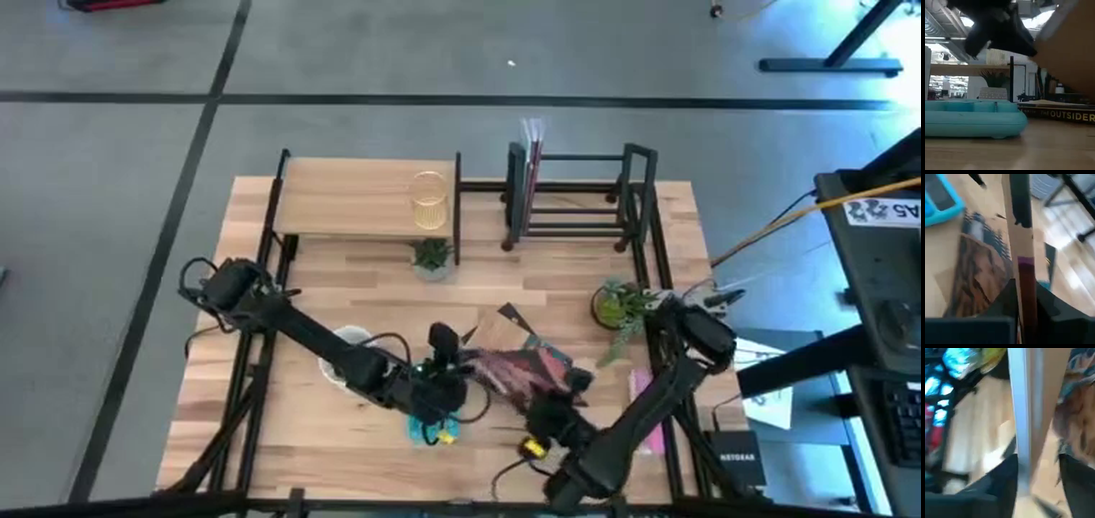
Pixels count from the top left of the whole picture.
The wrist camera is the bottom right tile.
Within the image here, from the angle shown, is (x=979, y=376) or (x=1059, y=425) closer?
(x=1059, y=425)

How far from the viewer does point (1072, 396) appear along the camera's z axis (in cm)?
22.3

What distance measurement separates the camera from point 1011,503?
81 millimetres

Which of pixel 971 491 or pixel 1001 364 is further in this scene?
pixel 1001 364

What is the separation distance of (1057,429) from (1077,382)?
0.224ft

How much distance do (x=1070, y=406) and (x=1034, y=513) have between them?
0.532ft

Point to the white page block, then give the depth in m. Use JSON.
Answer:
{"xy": [1023, 431], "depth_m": 0.088}

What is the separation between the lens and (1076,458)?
195 mm

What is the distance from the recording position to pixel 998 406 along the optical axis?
0.443 meters

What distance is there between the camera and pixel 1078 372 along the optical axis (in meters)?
0.230

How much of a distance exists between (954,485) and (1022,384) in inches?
18.17

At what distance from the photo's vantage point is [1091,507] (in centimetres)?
6.5

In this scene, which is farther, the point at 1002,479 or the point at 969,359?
the point at 969,359

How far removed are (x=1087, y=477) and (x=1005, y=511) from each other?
0.122 feet

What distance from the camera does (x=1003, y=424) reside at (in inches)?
15.50

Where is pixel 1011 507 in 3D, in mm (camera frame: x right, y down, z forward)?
(1, 35, 82)

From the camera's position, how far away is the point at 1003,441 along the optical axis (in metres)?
0.373

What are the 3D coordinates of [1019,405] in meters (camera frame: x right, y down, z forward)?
(0.005, -0.013, 0.082)
